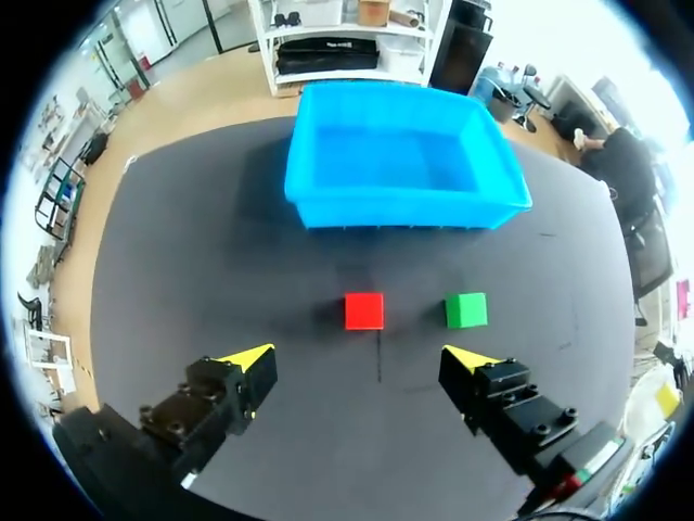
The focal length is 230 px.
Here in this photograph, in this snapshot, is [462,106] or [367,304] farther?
[462,106]

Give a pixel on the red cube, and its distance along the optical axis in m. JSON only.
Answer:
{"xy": [364, 310], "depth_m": 0.181}

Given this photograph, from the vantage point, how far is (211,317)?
198mm

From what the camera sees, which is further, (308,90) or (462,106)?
(462,106)

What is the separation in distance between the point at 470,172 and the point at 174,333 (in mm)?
410

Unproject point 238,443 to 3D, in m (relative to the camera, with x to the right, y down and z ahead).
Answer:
(-0.127, 0.189, 0.162)

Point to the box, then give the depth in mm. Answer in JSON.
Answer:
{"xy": [401, 205], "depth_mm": 185}

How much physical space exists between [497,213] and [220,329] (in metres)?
0.30

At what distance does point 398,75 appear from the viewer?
3.877 feet

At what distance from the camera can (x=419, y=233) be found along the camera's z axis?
0.23 metres

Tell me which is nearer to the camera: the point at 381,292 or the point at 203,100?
the point at 381,292

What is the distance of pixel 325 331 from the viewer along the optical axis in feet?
0.66

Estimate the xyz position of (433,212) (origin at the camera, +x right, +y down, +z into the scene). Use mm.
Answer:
(69, -48, 196)

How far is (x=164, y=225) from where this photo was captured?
0.735ft

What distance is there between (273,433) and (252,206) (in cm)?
24.4

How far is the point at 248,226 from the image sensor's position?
0.23 meters

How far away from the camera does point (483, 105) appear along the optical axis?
207 mm

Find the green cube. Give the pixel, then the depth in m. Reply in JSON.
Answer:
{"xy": [466, 310], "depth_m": 0.181}

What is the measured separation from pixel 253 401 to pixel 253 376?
0.01 metres

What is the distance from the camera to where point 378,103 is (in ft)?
0.74
